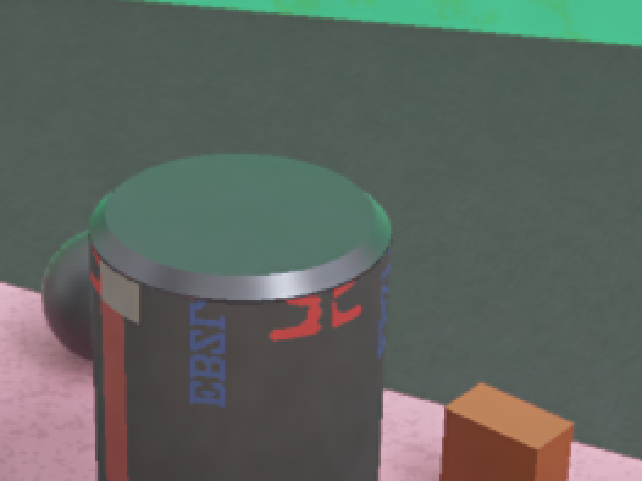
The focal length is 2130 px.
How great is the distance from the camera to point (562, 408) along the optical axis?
2.076 m

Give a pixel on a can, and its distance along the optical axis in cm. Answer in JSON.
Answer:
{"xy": [240, 391], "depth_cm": 50.6}

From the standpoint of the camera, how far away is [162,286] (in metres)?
0.498

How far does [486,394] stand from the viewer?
0.608m

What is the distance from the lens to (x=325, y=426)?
20.42 inches

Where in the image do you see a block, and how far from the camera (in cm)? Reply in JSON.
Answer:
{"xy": [506, 457], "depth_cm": 59.2}

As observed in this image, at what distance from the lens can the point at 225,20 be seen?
293.1 cm

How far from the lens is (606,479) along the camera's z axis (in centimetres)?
62.2
